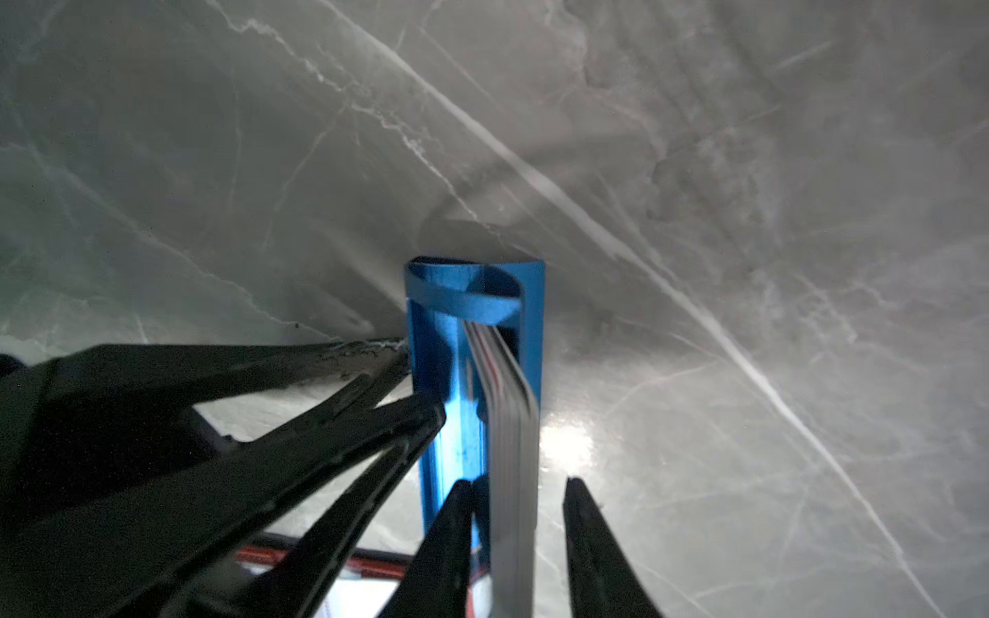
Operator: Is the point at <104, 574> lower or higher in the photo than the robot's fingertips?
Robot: lower
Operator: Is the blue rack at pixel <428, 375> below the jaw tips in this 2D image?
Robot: no
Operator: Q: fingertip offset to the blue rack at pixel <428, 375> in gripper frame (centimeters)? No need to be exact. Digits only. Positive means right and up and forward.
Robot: [-3, 1, 3]
